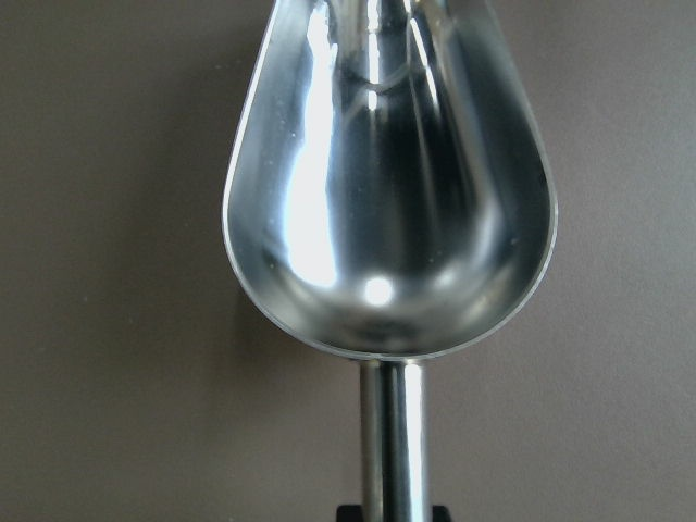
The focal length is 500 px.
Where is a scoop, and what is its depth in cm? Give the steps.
Location: (389, 203)
Edges: (231, 261), (548, 261)
Size in pixels = 548 - 231 = 317 px
True size ≈ 9.1 cm
Depth = focal length * true size / size in pixels = 500 * 9.1 / 317 = 14.4 cm
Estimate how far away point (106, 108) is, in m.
0.197
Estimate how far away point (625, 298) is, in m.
0.189
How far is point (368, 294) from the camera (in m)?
0.145
